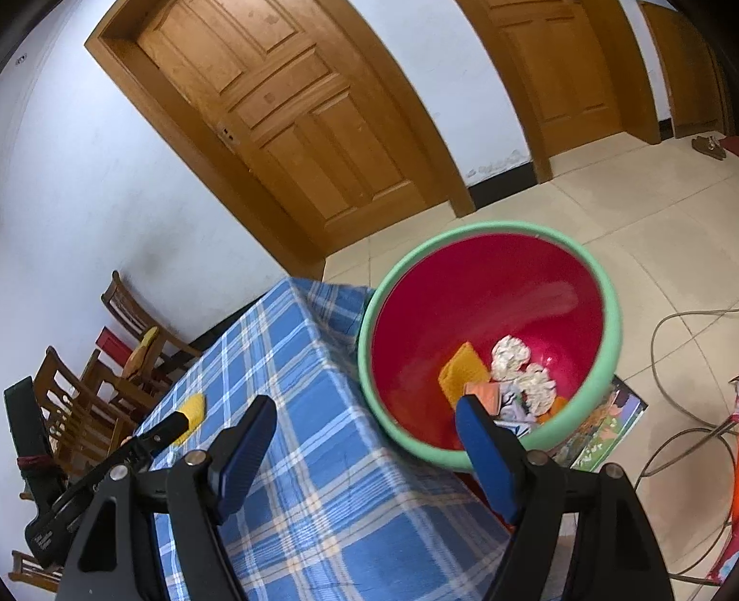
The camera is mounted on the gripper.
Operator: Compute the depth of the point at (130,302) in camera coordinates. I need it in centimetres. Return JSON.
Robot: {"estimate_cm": 140.6}
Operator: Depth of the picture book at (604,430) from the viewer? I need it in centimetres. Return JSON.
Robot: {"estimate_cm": 28.7}
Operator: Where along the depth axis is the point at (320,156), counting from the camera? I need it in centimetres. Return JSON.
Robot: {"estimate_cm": 132.1}
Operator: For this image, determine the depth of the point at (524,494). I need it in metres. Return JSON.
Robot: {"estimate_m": 0.058}
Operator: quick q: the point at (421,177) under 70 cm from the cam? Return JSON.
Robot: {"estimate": false}
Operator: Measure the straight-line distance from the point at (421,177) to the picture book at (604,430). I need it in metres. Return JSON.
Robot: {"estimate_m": 1.358}
